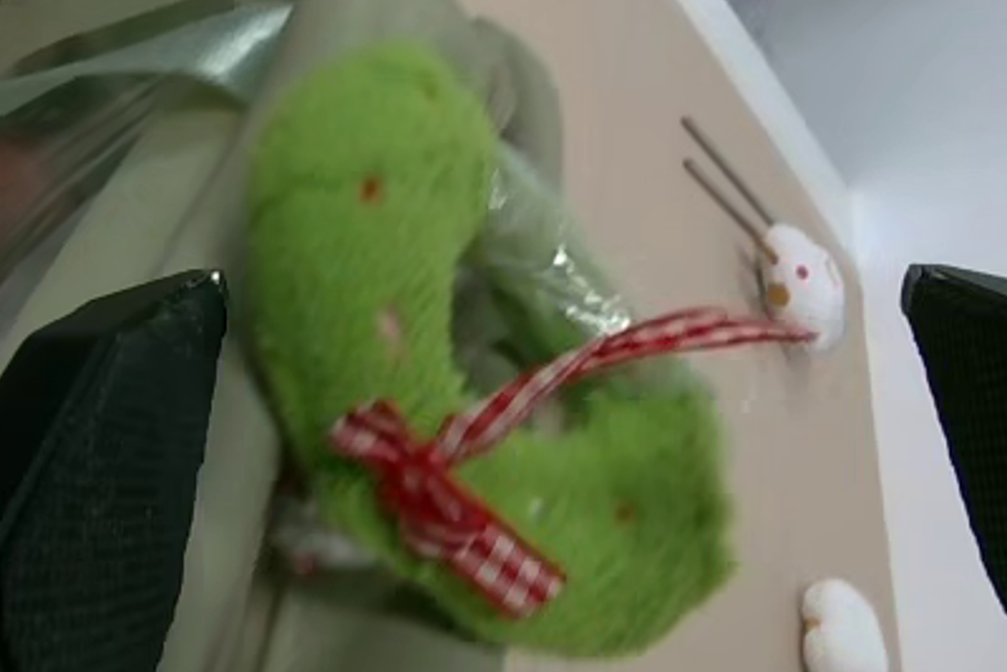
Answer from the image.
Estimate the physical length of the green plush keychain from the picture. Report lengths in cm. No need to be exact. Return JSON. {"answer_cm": 8}
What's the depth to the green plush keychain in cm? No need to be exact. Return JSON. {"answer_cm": 11}
